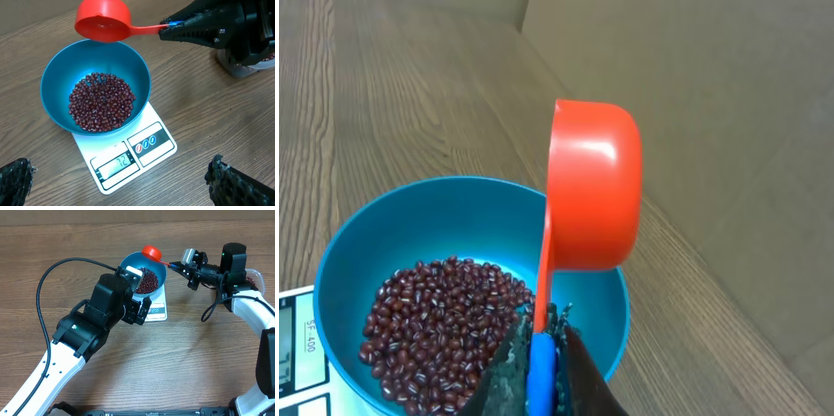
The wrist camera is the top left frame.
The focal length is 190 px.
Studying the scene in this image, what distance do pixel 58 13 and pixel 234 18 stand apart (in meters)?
0.445

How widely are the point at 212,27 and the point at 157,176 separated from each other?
24.8 centimetres

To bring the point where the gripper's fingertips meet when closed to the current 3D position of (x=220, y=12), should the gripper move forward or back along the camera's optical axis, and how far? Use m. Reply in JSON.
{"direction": "forward", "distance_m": 0.084}

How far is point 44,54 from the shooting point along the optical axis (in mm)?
415

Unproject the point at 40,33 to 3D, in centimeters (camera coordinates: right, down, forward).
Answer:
(-23.9, -17.2, 44.0)

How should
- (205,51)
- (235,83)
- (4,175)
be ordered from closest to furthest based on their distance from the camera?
(4,175) < (235,83) < (205,51)

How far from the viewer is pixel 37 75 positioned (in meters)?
0.391

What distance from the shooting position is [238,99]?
0.400m

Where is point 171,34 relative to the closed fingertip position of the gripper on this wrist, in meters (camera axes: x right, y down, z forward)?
(0.047, -0.110, 0.117)

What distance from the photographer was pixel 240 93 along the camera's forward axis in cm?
40.6

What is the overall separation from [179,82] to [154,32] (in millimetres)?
211

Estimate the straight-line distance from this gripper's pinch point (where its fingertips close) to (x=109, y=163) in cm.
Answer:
22.9

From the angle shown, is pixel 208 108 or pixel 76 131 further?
pixel 208 108

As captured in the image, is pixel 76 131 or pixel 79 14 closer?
pixel 79 14

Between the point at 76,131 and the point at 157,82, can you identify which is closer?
the point at 76,131

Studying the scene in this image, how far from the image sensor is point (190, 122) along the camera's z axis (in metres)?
0.371

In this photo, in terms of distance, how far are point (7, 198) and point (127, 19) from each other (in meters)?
0.182

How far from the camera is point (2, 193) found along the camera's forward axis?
7.1 cm

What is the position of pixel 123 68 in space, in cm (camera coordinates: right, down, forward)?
(-2.7, -6.3, 34.5)

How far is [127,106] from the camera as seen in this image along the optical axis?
0.326 metres

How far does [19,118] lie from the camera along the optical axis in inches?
13.71

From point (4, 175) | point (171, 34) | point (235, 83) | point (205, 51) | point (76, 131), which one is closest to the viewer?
point (4, 175)

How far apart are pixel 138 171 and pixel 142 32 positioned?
22.1cm

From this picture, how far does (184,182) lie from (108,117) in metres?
0.173

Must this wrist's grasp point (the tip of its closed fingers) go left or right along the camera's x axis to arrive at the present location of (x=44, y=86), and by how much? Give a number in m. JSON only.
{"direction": "left", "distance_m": 0.132}

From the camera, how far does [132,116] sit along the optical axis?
1.032 ft

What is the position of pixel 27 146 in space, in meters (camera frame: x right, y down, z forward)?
(-0.205, 0.082, 0.328)
